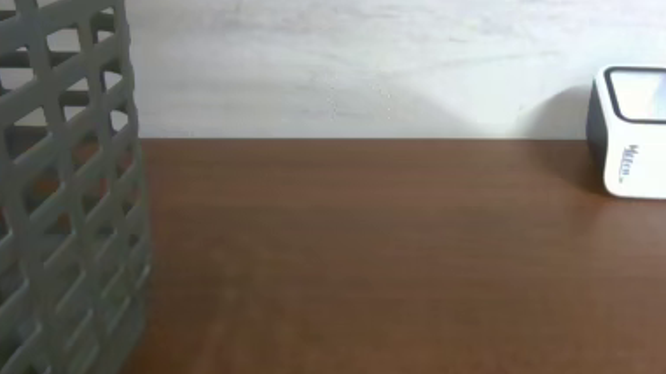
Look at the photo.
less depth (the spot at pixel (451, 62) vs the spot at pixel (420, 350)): The spot at pixel (420, 350)
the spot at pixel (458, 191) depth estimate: 516 mm
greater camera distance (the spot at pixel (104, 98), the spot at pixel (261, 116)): The spot at pixel (261, 116)
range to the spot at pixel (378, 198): 513 mm
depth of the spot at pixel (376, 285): 400 mm
